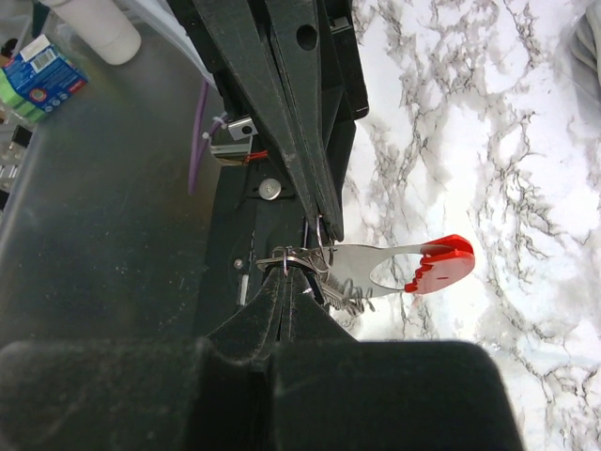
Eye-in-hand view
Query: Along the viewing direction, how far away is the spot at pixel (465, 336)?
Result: 36.0 centimetres.
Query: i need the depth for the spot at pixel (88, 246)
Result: 51.9 centimetres.
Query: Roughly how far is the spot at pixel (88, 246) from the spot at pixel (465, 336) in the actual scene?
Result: 49.7 centimetres.
